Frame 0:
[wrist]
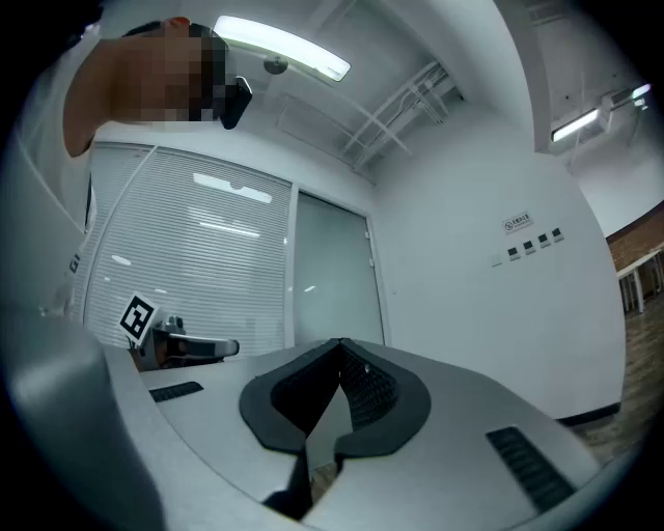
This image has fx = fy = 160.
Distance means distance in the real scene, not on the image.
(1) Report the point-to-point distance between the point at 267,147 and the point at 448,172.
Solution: roughly 6.0 feet
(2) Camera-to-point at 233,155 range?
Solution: 3.4 feet or so.
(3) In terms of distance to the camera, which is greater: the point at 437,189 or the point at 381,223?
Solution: Looks like the point at 381,223.
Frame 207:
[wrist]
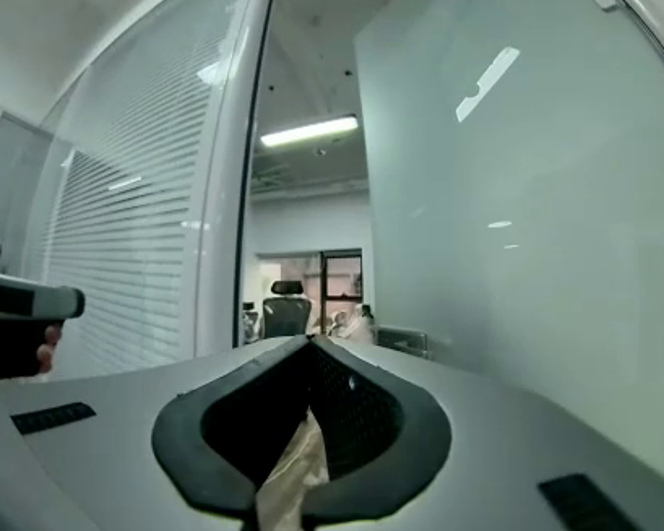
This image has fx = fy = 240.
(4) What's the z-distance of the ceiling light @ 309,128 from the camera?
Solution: It's roughly 8.0 feet from the lens.
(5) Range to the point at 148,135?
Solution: 1.3 feet, roughly.
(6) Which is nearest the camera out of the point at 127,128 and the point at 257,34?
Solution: It's the point at 257,34.
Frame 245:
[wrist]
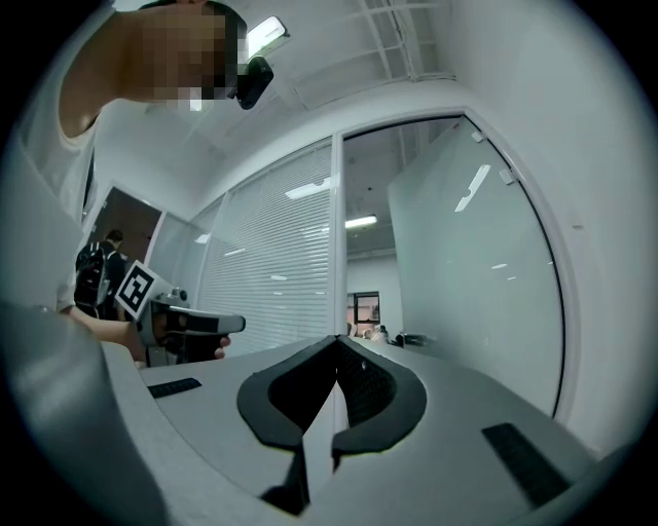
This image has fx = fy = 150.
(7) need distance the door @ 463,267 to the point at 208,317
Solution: My estimate is 2.3 feet.
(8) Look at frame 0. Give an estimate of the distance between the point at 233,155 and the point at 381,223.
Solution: Around 5.7 feet.
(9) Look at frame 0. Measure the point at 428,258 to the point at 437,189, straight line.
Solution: Approximately 2.4 feet.
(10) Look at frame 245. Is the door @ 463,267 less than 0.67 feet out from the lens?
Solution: nope
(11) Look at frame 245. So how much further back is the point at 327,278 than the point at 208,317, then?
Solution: Depth difference is 1.4 feet.
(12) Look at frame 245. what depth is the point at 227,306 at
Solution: The point at 227,306 sits about 2.7 feet away.
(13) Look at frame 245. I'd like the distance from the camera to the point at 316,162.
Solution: That's 2.8 feet.
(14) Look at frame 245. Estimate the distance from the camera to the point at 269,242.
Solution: Roughly 2.6 feet from the viewpoint.
